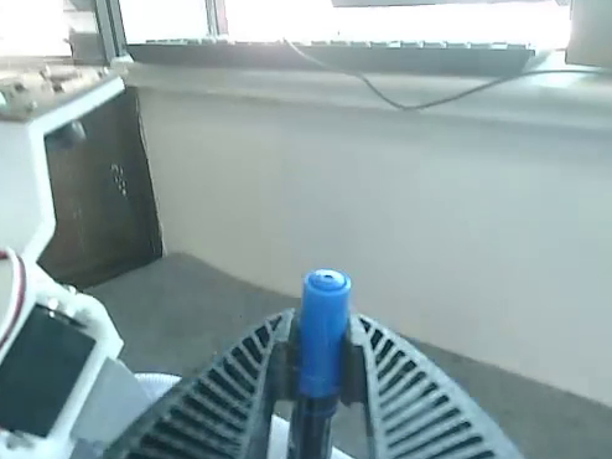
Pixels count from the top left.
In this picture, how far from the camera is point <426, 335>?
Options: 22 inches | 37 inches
22 inches
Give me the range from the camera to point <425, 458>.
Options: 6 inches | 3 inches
3 inches
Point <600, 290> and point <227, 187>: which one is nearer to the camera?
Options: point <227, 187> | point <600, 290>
point <600, 290>
